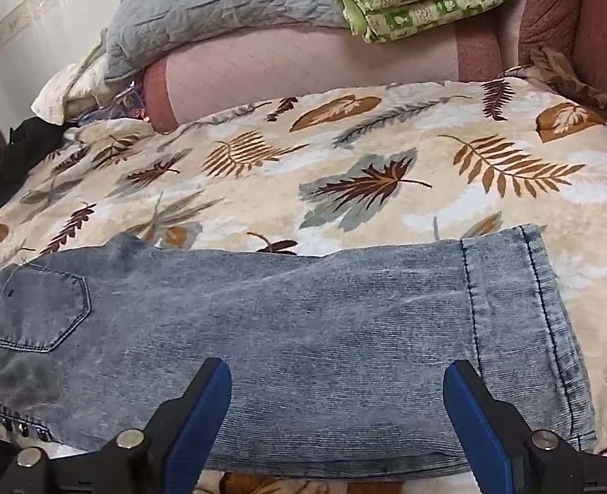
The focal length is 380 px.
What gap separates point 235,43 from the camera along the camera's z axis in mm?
713

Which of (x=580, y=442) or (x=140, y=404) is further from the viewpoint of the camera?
(x=140, y=404)

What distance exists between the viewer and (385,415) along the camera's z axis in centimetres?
20.1

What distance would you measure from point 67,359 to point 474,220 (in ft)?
1.323

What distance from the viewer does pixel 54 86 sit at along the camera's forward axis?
31.85 inches

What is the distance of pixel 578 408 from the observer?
151mm

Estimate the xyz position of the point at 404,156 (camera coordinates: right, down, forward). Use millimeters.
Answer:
(124, -113, 447)

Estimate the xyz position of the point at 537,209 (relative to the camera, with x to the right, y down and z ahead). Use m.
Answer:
(0.231, -0.040, 0.321)

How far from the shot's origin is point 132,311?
31.5 centimetres

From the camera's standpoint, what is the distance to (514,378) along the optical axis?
19.0 cm

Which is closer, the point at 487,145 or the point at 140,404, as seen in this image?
the point at 140,404

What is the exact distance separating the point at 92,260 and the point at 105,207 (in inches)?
7.91

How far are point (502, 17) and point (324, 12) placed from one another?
0.370 m

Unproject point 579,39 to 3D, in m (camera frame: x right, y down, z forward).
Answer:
(0.554, -0.442, 0.532)

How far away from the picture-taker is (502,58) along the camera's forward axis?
2.128 ft

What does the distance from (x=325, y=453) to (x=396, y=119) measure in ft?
1.609

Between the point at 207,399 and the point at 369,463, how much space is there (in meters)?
0.138

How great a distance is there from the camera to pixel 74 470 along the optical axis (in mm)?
63

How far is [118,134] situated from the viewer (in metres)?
0.795

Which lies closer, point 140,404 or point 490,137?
point 140,404

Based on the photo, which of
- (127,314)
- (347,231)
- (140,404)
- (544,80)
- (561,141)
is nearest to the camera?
(140,404)

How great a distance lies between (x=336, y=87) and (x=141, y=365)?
0.637 m

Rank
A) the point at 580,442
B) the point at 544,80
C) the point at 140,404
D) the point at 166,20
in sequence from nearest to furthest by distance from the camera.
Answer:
the point at 580,442 < the point at 140,404 < the point at 544,80 < the point at 166,20
